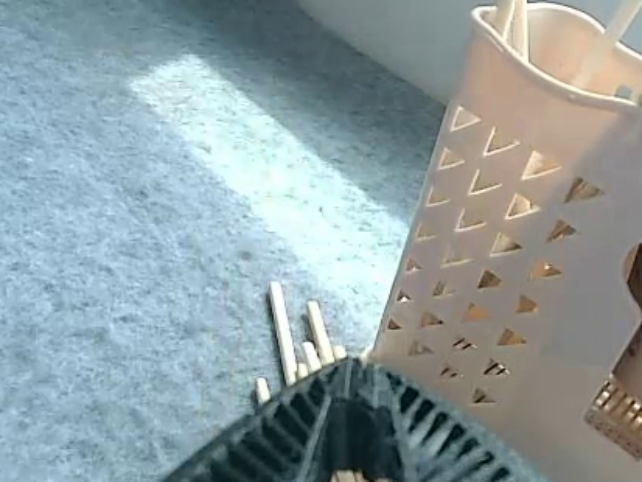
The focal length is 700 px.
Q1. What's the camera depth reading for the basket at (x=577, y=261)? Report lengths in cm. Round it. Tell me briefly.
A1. Estimated at 21 centimetres.

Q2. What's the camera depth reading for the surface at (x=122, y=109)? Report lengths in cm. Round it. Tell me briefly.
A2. Estimated at 45 centimetres.

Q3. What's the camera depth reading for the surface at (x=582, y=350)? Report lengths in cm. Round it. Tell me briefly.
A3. Estimated at 22 centimetres.

